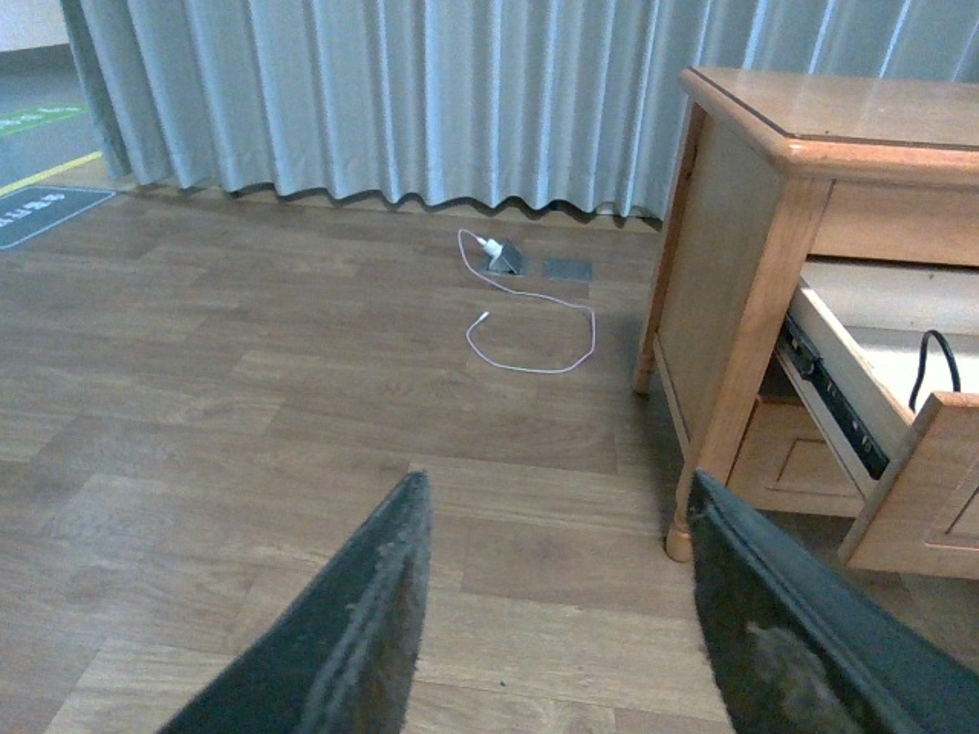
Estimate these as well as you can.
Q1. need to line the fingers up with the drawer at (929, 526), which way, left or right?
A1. right

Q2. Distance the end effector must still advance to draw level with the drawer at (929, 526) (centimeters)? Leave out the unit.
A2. 20.9

